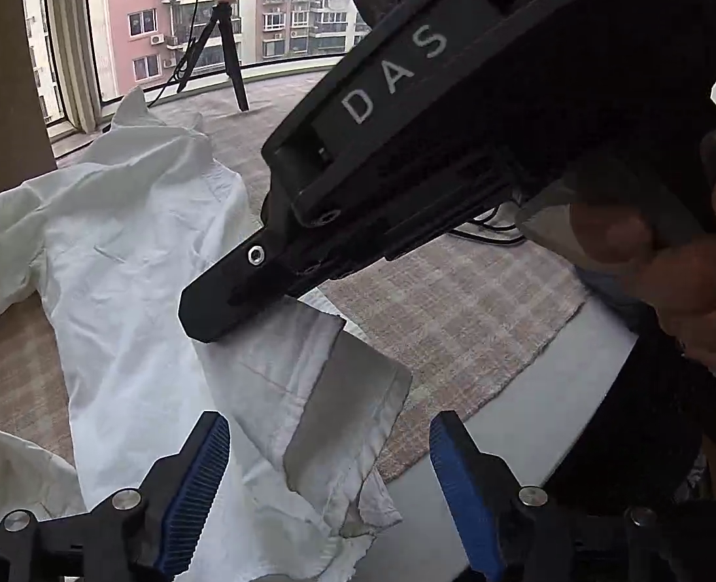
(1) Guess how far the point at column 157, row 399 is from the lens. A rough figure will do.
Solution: approximately 0.21 m
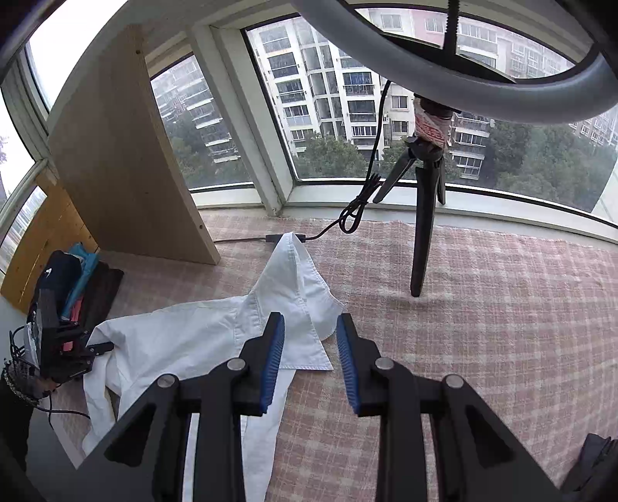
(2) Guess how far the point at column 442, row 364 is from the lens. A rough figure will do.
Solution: approximately 0.21 m
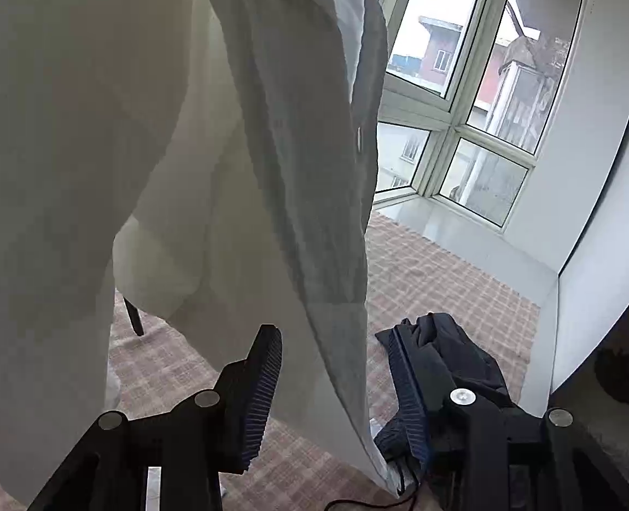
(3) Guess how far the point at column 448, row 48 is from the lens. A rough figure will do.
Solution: approximately 1.15 m
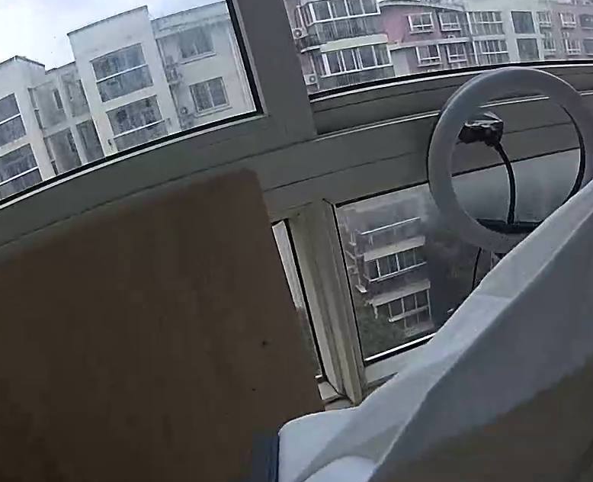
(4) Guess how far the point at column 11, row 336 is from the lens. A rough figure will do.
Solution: approximately 0.48 m
